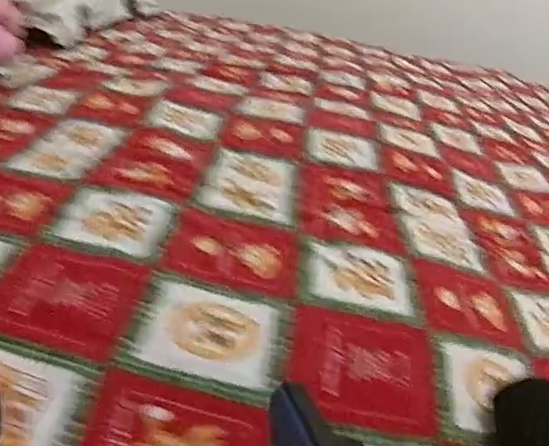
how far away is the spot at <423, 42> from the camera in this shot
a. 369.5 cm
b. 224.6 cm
b.
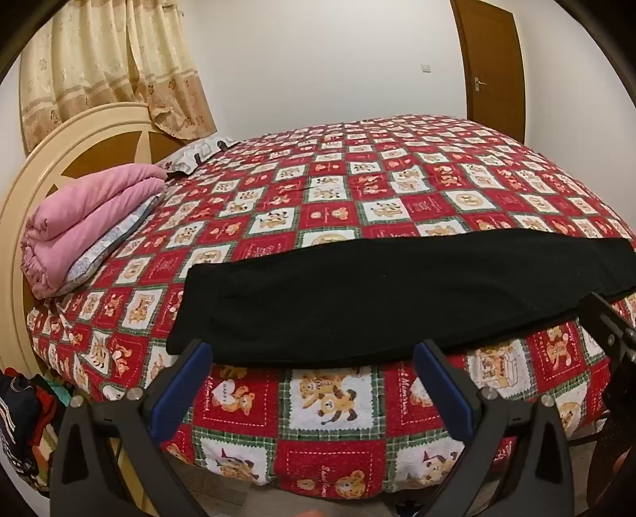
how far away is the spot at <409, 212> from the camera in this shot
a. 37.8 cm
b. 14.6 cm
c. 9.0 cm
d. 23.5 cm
a.
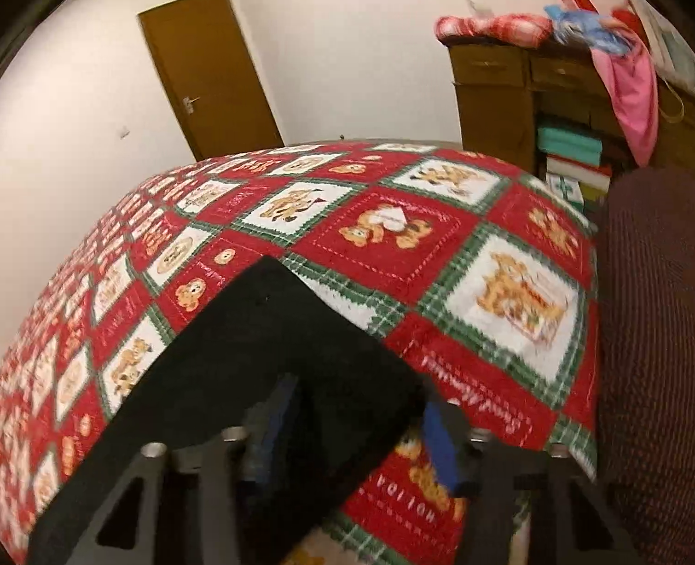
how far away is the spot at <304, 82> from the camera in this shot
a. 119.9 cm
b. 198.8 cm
b.
